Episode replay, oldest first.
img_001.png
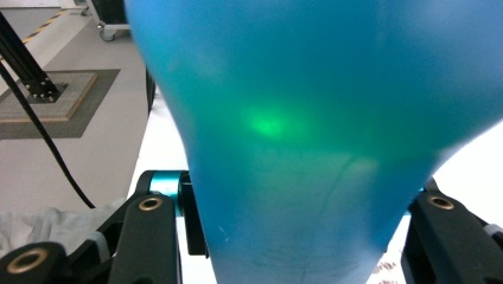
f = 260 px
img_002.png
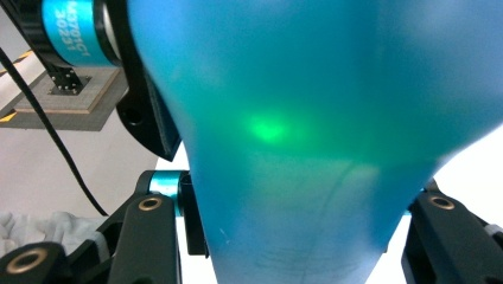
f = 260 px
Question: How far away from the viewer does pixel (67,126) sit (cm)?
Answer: 143.8 cm

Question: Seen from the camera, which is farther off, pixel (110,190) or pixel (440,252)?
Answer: Pixel (110,190)

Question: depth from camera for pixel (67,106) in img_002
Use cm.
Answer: 152.3 cm

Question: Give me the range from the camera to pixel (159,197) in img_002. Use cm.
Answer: 7.1 cm

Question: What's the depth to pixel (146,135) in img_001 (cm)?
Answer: 33.7 cm

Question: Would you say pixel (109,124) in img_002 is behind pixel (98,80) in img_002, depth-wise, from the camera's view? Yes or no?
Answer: No

